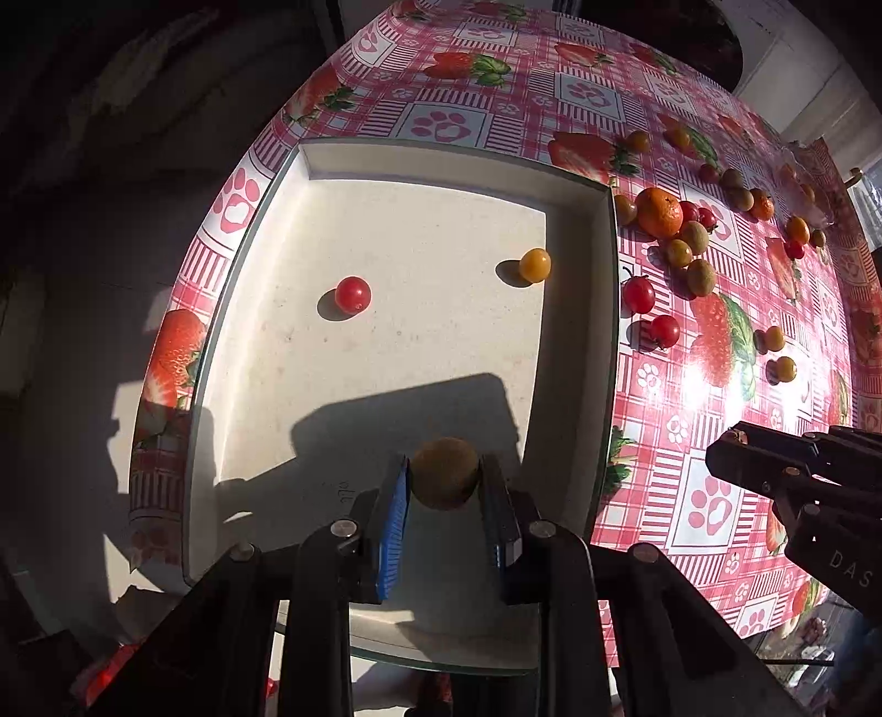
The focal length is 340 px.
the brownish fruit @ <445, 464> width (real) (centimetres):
2.2
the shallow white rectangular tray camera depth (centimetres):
18.2
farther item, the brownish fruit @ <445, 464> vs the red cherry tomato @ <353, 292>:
red cherry tomato
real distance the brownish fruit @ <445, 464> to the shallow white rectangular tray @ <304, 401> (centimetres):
10.8
